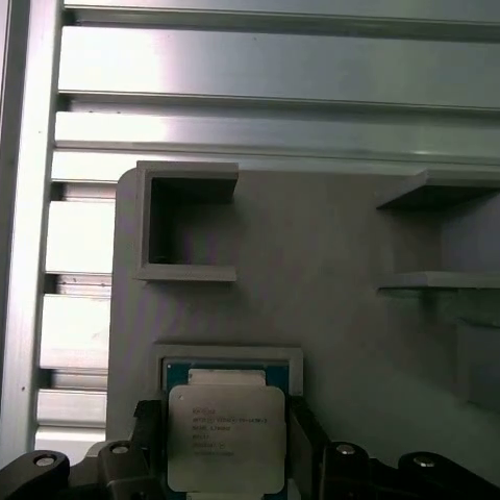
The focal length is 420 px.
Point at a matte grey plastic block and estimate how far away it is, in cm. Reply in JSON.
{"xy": [456, 223], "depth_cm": 15.9}
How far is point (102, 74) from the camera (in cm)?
18.3
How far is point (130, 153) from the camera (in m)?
0.181
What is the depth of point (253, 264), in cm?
17.0
